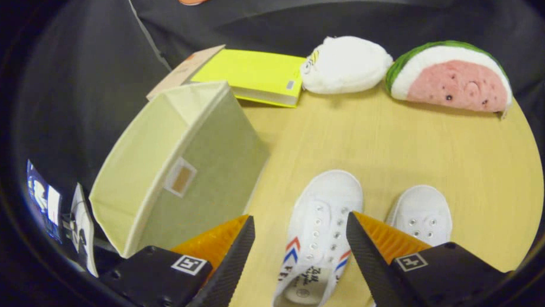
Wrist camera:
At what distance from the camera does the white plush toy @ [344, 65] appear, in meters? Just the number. 0.296
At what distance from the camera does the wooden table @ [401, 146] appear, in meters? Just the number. 0.266
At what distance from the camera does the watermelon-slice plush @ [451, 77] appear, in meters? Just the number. 0.191
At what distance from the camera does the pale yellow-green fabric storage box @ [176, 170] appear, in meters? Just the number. 0.177
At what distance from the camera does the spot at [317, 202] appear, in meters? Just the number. 0.219
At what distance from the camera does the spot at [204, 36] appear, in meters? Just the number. 0.594
